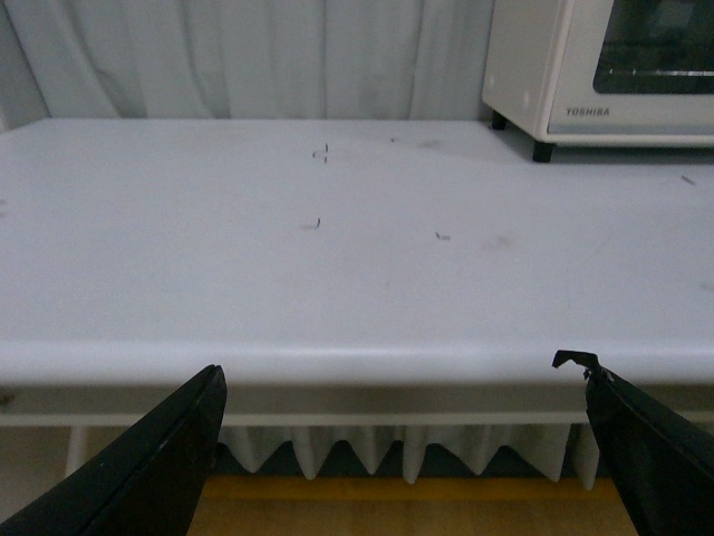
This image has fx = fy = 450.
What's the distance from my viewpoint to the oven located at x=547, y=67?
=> Its depth is about 42.5 cm.
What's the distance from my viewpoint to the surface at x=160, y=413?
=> Its depth is about 8.1 cm.
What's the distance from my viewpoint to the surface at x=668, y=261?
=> Its depth is about 32.3 cm.
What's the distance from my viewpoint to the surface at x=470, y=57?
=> Its depth is about 60.2 cm.
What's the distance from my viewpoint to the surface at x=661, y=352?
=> Its depth is about 24.5 cm.
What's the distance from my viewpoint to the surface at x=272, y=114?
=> Its depth is about 64.6 cm.
